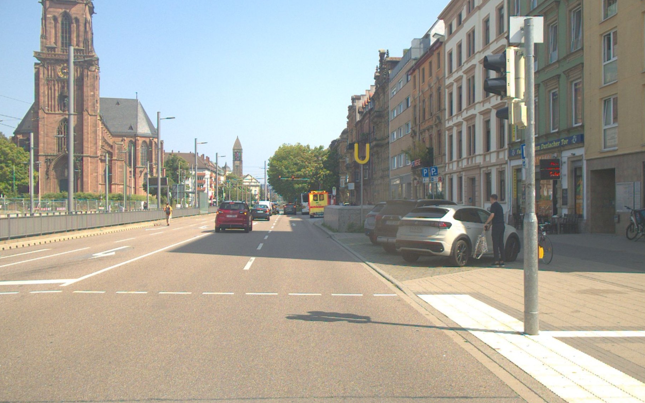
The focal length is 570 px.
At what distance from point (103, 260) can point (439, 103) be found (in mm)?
41749

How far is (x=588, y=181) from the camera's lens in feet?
86.3

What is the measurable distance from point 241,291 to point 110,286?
2.36 meters

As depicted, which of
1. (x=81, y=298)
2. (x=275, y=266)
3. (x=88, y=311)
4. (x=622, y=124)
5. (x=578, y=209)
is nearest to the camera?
(x=88, y=311)

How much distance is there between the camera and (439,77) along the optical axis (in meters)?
51.2

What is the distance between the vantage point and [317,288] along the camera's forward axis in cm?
1026

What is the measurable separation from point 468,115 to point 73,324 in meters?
38.6

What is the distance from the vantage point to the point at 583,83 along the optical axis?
87.1 ft

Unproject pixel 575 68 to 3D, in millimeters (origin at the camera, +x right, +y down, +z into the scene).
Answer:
(12112, -6106, 27217)

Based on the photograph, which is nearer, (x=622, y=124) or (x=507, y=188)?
(x=622, y=124)

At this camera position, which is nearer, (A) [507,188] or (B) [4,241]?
(B) [4,241]

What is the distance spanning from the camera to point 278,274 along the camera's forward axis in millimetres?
12123

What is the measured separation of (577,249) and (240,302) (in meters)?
13.8

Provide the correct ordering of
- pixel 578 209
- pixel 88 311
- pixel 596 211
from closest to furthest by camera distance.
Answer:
pixel 88 311 < pixel 596 211 < pixel 578 209

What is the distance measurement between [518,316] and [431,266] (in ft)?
19.4

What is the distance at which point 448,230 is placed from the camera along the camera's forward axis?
45.8 feet

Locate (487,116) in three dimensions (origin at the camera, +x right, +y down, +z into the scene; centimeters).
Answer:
(1145, -560, 3942)

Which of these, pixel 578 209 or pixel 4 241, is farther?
pixel 578 209

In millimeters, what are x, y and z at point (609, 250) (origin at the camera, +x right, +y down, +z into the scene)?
(8971, 1465, 17784)

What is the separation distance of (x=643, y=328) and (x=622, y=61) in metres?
19.7

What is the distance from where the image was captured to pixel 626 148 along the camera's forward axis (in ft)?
75.8

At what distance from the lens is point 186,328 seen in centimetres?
677

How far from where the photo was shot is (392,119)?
246 ft
